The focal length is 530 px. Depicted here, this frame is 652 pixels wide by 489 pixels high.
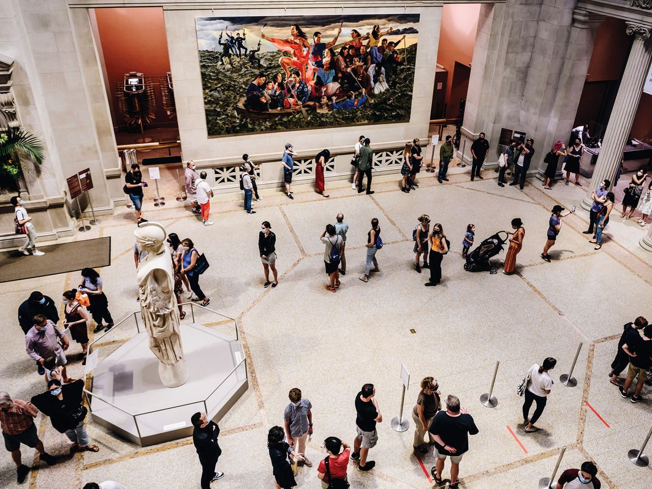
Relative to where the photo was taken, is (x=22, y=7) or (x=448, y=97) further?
(x=448, y=97)

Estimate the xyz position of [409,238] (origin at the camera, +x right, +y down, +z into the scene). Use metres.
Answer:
(2.01, -0.14, 12.72)

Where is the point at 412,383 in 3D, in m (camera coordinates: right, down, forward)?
(1.42, 2.26, 8.65)

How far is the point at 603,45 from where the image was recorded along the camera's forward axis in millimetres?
17154

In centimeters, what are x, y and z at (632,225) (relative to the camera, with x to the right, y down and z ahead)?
(789, -48, 1348)

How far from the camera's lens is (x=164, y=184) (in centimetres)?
1510

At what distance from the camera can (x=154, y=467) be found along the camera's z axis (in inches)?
289

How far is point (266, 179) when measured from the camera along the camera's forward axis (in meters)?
14.7

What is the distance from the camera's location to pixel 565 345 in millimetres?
9552

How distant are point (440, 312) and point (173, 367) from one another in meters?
5.07

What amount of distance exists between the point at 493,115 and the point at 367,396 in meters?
11.4

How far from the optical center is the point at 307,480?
7.15 metres

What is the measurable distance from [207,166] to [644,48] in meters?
10.9

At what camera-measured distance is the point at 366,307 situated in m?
10.4

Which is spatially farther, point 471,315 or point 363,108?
point 363,108

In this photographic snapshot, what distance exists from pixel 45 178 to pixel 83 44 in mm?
3096

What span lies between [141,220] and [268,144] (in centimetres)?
378

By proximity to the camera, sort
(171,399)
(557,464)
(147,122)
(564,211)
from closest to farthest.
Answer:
(557,464), (171,399), (564,211), (147,122)

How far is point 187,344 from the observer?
9.03 m

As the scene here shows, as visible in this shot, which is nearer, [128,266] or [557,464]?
[557,464]

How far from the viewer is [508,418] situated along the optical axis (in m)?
8.08

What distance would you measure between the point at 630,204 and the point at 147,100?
1456 centimetres

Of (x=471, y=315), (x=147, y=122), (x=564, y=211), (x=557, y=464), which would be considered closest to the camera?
(x=557, y=464)
